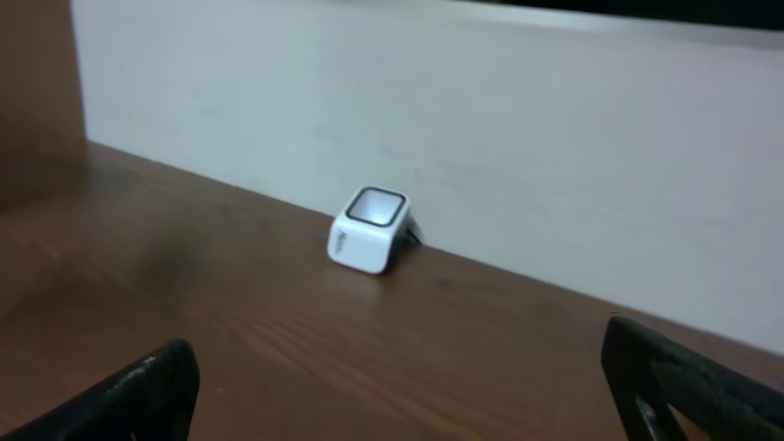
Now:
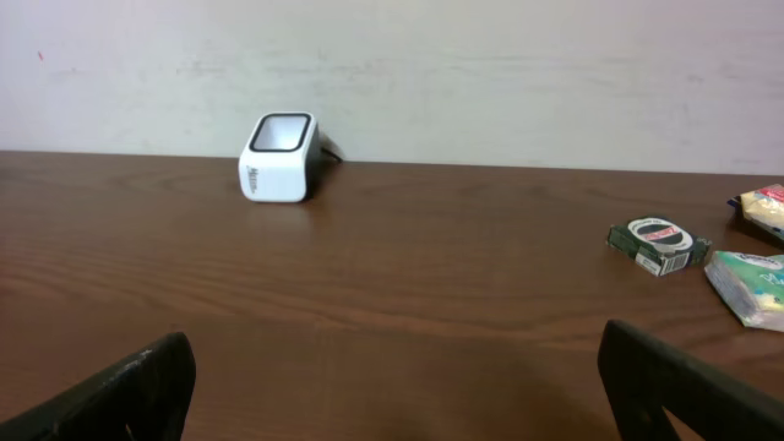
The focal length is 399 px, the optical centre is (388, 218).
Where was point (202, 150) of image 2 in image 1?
[298, 199]
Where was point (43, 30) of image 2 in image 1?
[209, 75]
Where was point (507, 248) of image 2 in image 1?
[571, 380]
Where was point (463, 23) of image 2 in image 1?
[568, 154]
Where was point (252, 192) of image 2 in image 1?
[336, 253]
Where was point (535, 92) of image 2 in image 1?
[625, 231]
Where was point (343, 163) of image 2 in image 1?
[421, 246]
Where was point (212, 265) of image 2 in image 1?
[289, 314]
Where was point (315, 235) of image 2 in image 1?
[385, 312]
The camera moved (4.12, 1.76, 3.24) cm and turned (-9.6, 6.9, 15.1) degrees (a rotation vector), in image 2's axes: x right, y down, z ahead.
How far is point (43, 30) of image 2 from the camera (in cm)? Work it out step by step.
Same point in image 1: (209, 75)
Lens distortion: small
Without the rotation = (209, 75) rotated by (9.6, -6.9, -15.1) degrees = (86, 49)
Shift in x = 86 - 43 = 43 px
Pixels from centre = 86 - 388 = -302 px
Depth = (focal length * move right - pixels from centre * move ahead) / shift = (399 * 4.12 - (-302) * 3.24) / 43 = (1643.88 - (-978.48)) / 43 = 2622.36 / 43 = 61.0 cm
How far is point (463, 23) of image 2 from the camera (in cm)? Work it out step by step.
Same point in image 1: (568, 154)
Lens distortion: small
Without the rotation = (568, 154) rotated by (9.6, -6.9, -15.1) degrees = (489, 48)
Shift in x = 489 - 463 = 26 px
Pixels from centre = 489 - 388 = 101 px
Depth = (focal length * move right - pixels from centre * move ahead) / shift = (399 * 4.12 - 101 * 3.24) / 26 = (1643.88 - 327.24) / 26 = 1316.64 / 26 = 50.6 cm
